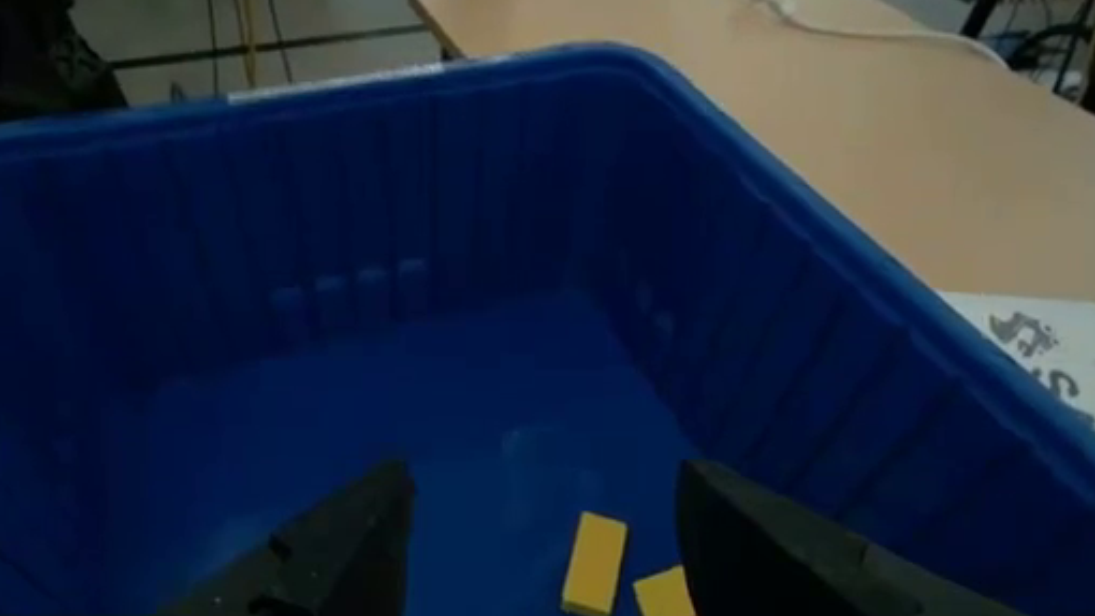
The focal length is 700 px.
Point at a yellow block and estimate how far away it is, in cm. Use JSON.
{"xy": [597, 550], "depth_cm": 42.9}
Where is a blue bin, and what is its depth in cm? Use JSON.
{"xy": [482, 269], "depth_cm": 55.2}
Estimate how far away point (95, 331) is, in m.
0.46
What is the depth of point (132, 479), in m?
0.46
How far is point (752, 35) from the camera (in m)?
1.01
